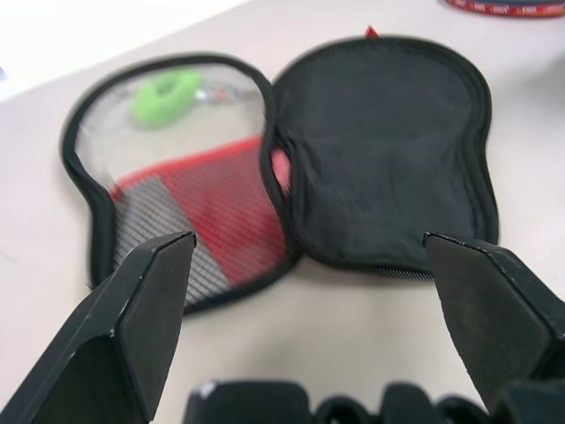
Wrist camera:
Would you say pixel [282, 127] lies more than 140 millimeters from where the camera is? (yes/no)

yes

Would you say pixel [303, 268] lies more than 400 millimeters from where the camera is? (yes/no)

no

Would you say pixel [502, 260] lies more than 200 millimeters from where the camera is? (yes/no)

no

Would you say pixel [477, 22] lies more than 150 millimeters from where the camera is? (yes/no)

yes

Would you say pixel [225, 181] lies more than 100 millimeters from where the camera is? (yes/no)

yes

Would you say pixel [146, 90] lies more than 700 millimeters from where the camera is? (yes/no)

no

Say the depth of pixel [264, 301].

approximately 187 millimeters

